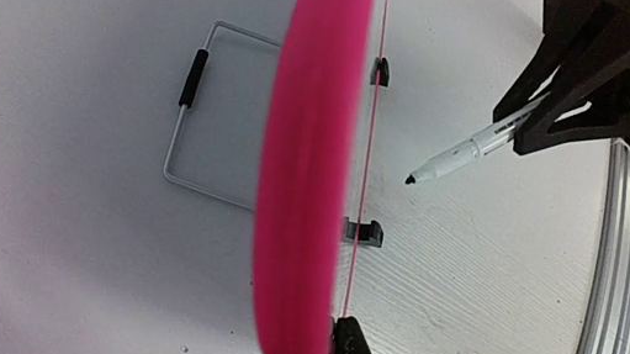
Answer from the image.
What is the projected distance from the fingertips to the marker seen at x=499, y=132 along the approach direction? 8.1 cm
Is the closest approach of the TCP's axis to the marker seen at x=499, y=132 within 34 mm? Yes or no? no
